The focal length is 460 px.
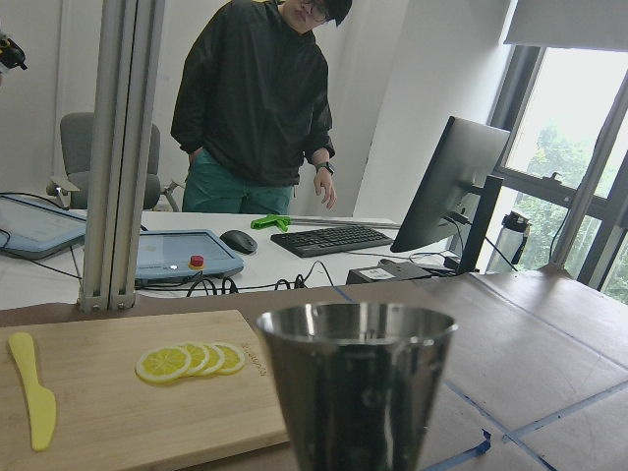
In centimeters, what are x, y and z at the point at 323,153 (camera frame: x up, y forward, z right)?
(30.5, 171.1, 3.7)

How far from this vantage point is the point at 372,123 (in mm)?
2412

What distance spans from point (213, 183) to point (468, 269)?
895 millimetres

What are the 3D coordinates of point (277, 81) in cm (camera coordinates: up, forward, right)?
(51.4, 152.6, -12.1)

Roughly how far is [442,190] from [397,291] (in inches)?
11.51

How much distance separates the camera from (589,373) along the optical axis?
0.767m

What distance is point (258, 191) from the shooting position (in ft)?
5.507

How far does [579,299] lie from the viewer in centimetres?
111.8

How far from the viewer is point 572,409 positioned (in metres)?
0.648

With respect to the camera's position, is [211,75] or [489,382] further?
[211,75]

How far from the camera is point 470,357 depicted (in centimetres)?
72.6

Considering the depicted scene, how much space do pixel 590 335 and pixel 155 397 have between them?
85.2cm

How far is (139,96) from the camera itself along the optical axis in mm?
535

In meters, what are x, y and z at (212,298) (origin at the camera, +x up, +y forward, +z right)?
(-0.099, 0.718, -0.159)

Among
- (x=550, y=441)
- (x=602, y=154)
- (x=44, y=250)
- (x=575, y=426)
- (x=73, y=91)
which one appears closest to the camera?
(x=550, y=441)

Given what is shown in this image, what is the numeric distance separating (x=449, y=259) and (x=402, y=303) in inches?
21.14

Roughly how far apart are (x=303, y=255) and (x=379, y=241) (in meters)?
0.344

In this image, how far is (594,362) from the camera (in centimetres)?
79.8

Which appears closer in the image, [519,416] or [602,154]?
[519,416]

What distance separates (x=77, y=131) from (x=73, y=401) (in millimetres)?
1778

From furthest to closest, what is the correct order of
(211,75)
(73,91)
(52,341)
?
(73,91), (211,75), (52,341)

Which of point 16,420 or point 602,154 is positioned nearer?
point 16,420

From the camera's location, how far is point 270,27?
1.464 meters
